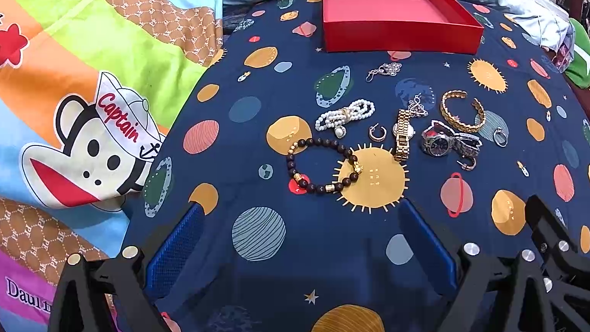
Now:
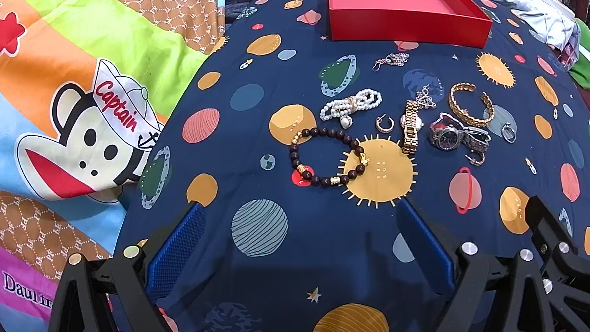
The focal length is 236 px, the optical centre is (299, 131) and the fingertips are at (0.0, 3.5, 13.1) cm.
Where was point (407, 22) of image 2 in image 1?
[400, 32]
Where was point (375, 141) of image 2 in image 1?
[368, 149]
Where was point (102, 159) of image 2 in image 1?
[105, 169]
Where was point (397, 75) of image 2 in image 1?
[389, 84]
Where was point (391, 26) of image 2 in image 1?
[384, 36]
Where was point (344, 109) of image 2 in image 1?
[338, 119]
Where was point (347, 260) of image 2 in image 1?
[342, 263]
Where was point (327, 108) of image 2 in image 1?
[321, 119]
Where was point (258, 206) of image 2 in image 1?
[257, 213]
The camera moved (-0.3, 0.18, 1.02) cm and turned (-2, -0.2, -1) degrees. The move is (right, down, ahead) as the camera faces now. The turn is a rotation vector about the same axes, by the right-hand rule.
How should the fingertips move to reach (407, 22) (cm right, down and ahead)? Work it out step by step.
Match in image 1: (400, 32)
Lens distortion: too large to triangulate
Depth ≈ 26.0 cm
Right of the camera ≈ 14.1 cm
Down from the camera ≈ -14.1 cm
Offset = (right, down, depth) - fingertips = (14.1, -14.1, 26.0) - (0.0, 3.5, 13.1) = (14.1, -17.6, 12.9) cm
Between the fingers? no
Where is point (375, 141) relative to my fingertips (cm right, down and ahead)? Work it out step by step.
Match in image 1: (368, 149)
Lens distortion: small
Without the rotation = (368, 149) rotated by (2, 0.2, 1) degrees = (368, 142)
Shift in x = 368 - 375 = -7 px, too small to triangulate
Depth ≈ 20.6 cm
Right of the camera ≈ 6.9 cm
Down from the camera ≈ 0.8 cm
Offset = (right, down, depth) - fingertips = (6.9, 0.8, 20.6) - (0.0, 3.5, 13.1) = (6.9, -2.7, 7.5) cm
Between the fingers? no
